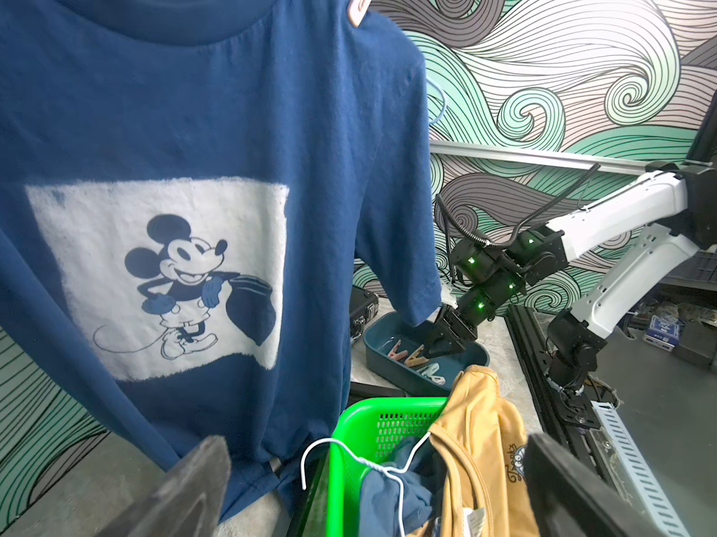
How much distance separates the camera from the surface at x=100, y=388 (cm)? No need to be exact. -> 26 cm
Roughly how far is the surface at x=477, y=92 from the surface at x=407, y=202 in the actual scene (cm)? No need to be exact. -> 59 cm
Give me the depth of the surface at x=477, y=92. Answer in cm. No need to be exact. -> 73 cm
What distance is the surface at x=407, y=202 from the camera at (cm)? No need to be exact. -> 32 cm
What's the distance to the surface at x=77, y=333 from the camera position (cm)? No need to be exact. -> 24 cm
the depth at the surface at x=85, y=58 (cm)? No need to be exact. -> 19 cm
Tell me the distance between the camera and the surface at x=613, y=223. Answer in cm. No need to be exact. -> 44 cm
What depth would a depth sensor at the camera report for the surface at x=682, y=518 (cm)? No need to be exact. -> 38 cm
